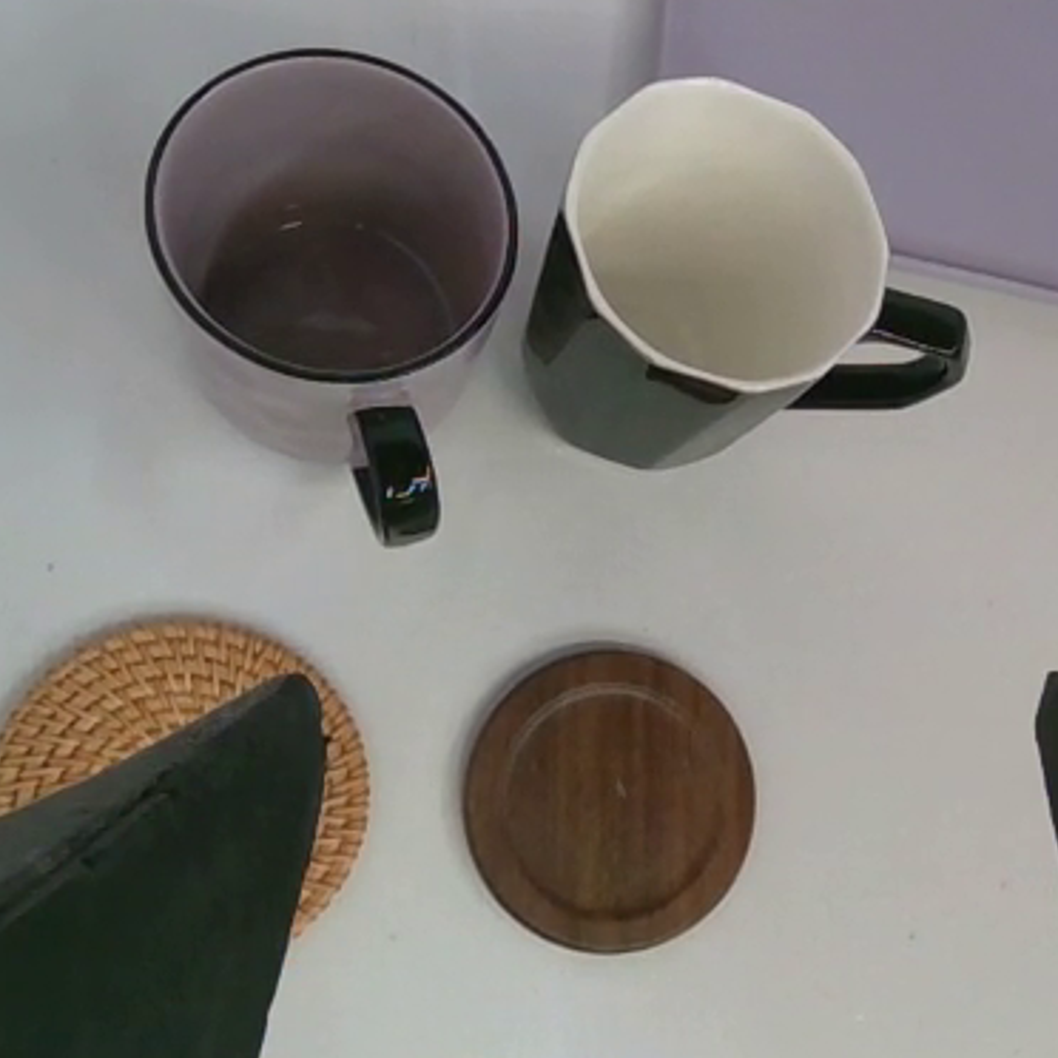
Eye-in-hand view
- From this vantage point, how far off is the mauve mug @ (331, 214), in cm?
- approximately 36.9 cm
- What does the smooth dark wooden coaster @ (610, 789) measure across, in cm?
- approximately 8.8 cm
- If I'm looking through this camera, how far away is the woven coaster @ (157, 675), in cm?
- approximately 34.1 cm
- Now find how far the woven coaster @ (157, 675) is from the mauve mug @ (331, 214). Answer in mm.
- approximately 145 mm
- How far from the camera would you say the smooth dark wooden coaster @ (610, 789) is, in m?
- approximately 0.370 m
